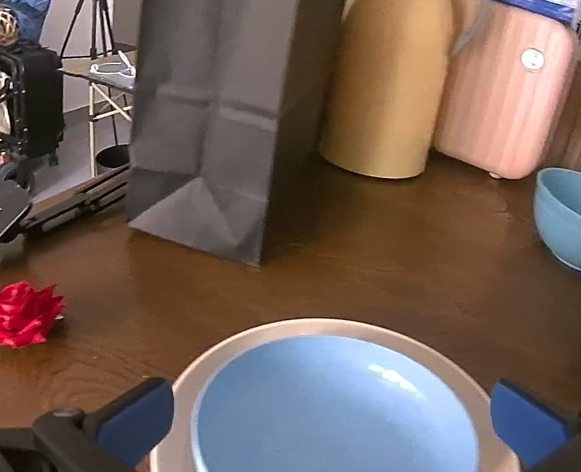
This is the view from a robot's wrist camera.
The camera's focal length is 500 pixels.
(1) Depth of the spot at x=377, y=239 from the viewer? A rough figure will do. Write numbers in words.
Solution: forty-nine centimetres
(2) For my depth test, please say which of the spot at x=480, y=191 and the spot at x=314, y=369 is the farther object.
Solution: the spot at x=480, y=191
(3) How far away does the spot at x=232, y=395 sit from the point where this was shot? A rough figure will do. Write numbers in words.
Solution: twenty-seven centimetres
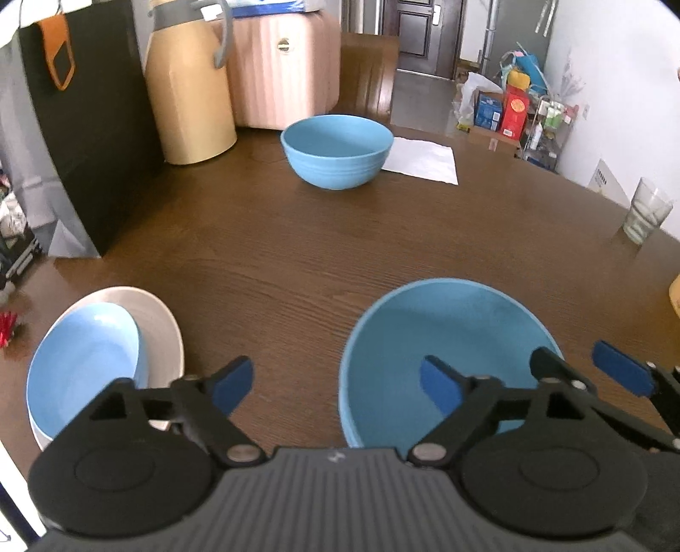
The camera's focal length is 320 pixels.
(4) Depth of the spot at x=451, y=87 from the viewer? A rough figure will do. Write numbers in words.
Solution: three hundred fifty-seven centimetres
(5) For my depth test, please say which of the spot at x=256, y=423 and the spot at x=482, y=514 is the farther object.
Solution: the spot at x=256, y=423
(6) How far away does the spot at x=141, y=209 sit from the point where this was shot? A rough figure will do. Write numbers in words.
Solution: forty-two centimetres
